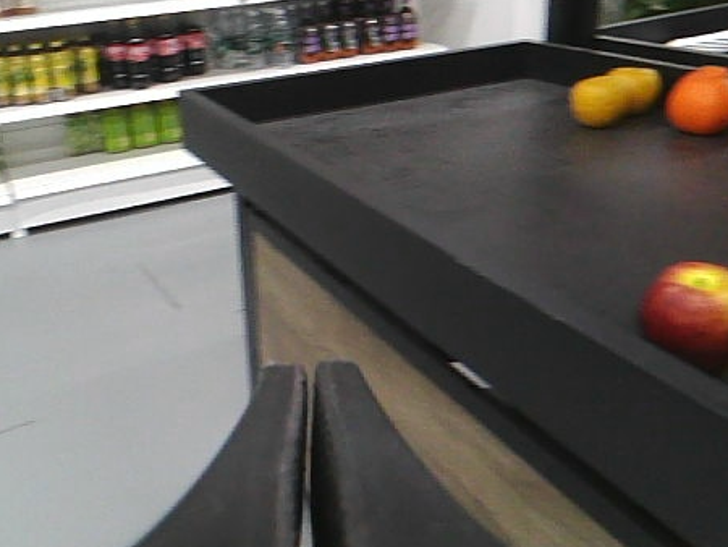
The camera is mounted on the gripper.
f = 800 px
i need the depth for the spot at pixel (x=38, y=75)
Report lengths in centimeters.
The depth is 272 cm.
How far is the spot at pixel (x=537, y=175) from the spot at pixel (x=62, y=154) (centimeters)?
Close to 253 cm.
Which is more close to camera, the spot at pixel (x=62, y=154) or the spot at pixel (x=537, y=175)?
I'd say the spot at pixel (x=537, y=175).
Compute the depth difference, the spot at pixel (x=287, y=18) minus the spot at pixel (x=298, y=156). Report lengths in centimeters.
Approximately 217 cm.
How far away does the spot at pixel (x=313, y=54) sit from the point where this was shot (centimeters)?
The depth is 319 cm.
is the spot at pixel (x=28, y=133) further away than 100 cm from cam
Yes.
